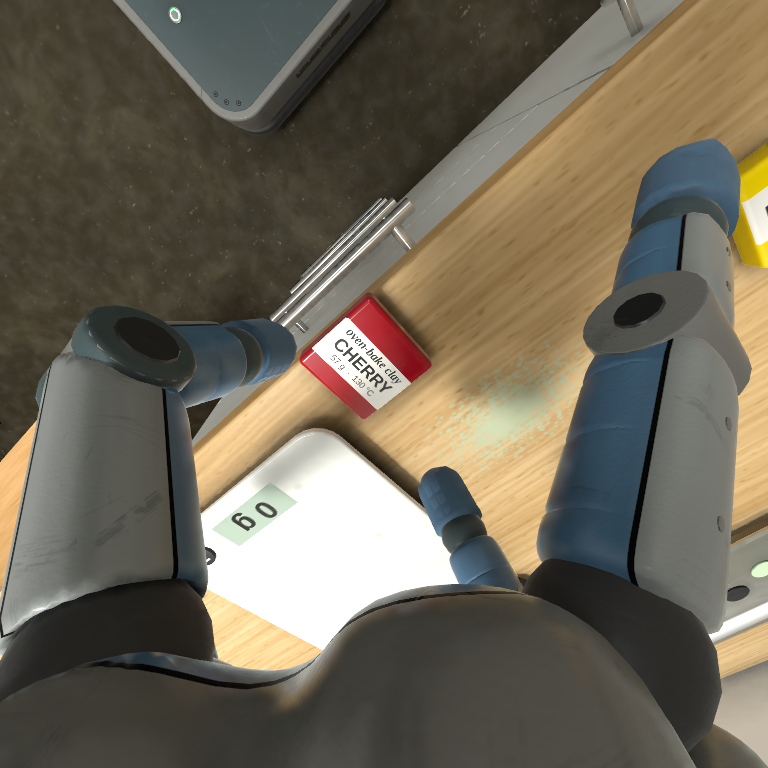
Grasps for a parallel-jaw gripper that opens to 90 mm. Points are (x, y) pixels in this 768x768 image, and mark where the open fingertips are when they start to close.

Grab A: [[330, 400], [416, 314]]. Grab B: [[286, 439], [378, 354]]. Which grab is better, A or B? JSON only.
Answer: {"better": "A", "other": "finger_hits_object"}

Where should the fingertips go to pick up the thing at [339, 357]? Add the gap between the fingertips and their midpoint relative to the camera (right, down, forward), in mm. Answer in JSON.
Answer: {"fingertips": [[319, 394], [417, 312]], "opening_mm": 77, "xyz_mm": [-11, -17, 216]}

